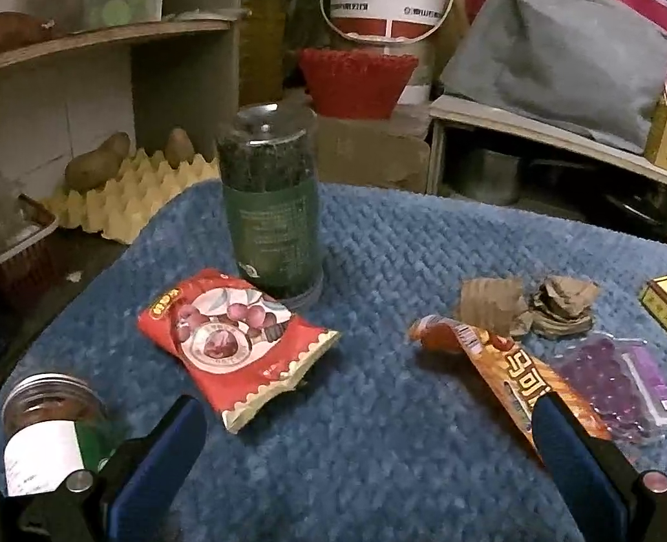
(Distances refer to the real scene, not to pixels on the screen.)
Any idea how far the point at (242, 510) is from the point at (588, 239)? I get 0.379 m.
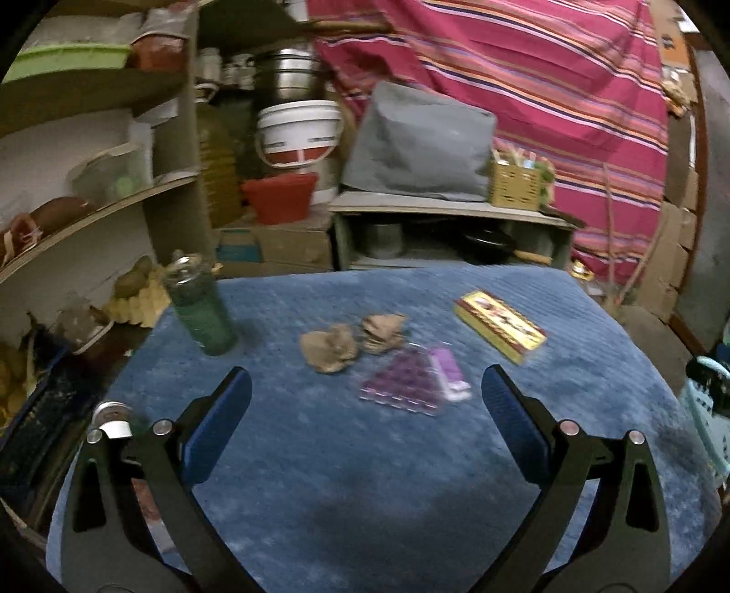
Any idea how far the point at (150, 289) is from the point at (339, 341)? I get 0.636 m.
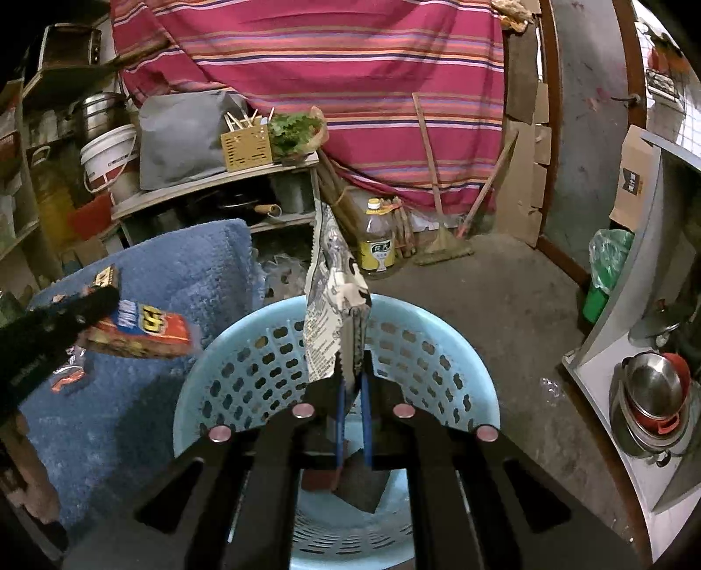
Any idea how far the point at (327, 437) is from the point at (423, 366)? I get 0.212 m.
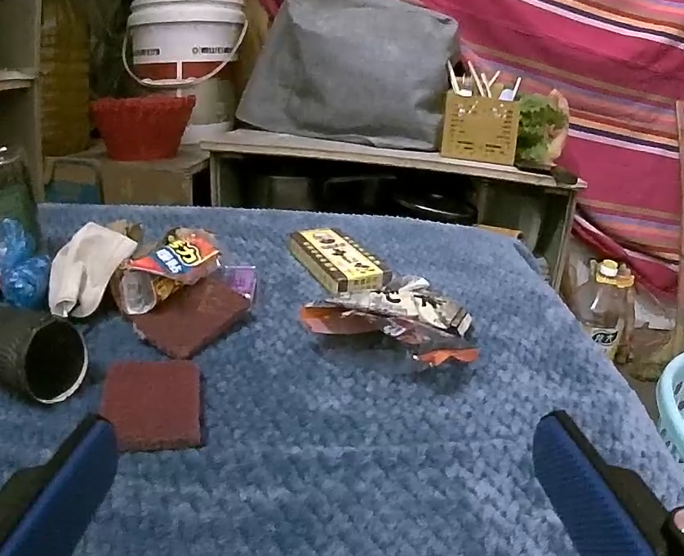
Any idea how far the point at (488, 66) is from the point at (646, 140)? I get 0.538 m.
